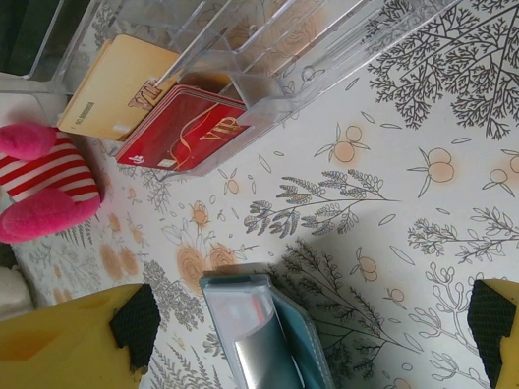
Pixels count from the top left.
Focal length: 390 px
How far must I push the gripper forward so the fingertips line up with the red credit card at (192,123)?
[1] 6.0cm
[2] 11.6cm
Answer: [2] 11.6cm
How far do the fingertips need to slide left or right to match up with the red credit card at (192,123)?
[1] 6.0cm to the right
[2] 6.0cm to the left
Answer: [2] 6.0cm to the left
